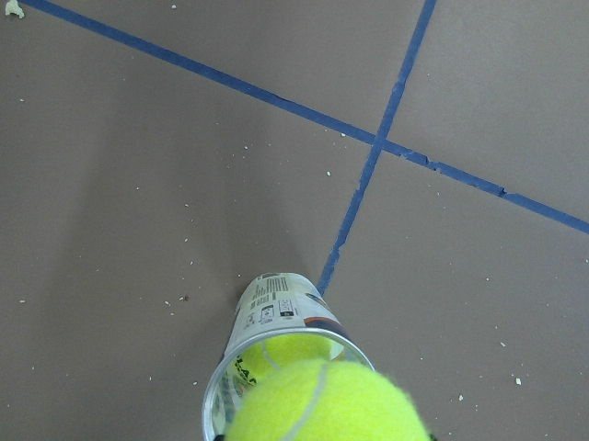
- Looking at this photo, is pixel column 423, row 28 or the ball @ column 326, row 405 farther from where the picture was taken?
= pixel column 423, row 28
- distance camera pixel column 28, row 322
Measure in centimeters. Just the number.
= 34.0
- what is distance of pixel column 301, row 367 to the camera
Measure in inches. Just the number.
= 6.7
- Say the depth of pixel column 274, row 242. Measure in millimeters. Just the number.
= 350
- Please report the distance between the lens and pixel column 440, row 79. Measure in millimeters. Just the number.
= 358
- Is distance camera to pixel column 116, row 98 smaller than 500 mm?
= Yes.
